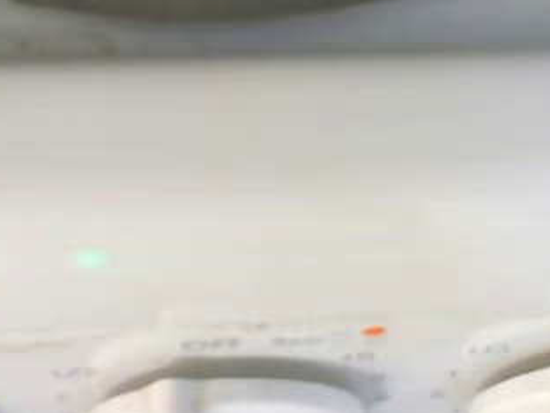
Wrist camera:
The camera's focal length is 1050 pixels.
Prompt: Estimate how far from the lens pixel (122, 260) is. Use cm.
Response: 14.4 centimetres

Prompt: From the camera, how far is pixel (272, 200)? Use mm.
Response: 139 millimetres

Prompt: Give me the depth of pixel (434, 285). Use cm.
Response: 15.4 centimetres

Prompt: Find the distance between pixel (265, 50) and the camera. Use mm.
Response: 146 millimetres

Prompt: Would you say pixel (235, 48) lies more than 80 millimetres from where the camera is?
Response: Yes

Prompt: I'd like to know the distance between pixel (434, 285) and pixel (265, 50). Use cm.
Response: 4.2 centimetres

